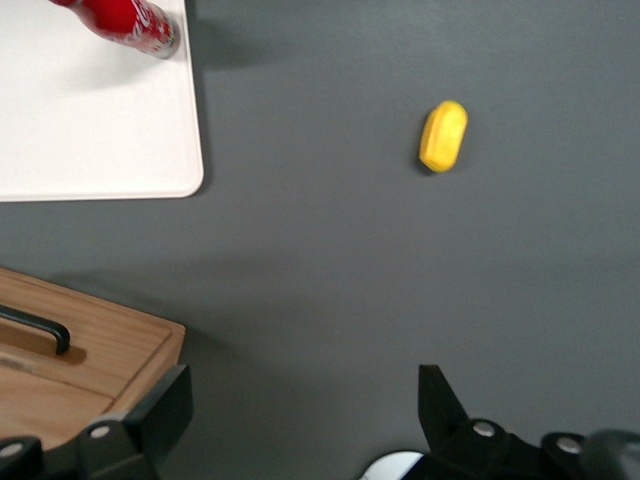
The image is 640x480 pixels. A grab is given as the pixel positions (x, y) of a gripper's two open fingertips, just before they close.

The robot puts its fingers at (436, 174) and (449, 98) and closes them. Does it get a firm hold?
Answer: Yes

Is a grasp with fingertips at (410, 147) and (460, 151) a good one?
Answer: Yes

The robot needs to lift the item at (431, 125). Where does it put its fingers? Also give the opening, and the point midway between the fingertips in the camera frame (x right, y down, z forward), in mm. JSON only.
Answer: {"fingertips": [[430, 173], [451, 99]], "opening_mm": 90, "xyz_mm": [142, -126, 470]}

